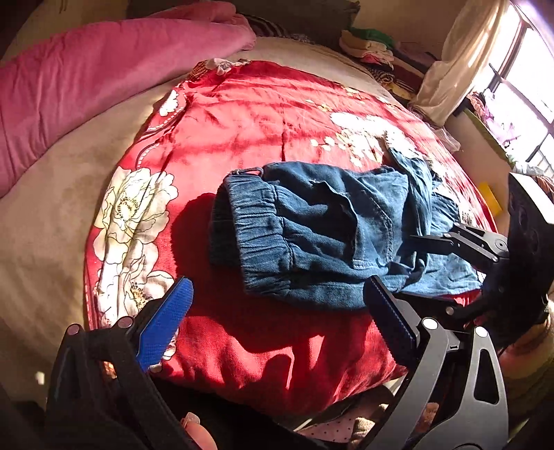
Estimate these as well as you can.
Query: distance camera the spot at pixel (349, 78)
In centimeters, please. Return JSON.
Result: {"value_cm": 78.2}
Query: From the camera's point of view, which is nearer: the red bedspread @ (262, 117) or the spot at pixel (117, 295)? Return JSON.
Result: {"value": "spot at pixel (117, 295)"}
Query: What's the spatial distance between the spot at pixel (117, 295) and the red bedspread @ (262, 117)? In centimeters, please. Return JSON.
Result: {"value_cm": 32.9}
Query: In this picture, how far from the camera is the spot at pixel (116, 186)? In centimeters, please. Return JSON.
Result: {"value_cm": 19.6}
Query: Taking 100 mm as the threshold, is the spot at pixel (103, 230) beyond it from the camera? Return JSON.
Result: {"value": true}
